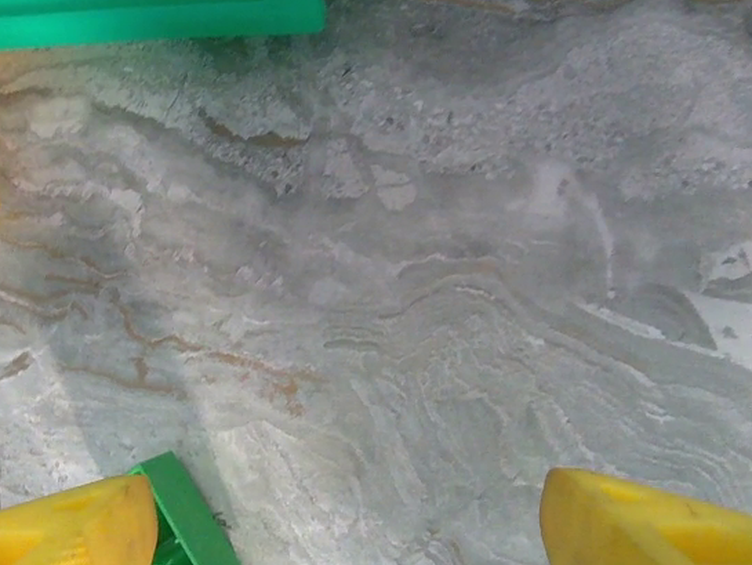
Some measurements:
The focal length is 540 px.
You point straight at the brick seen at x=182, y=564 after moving 1.8 inches to the left and 2.5 inches down.
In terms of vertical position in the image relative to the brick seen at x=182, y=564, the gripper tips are further up.
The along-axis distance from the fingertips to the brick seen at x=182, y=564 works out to 1.5 inches.
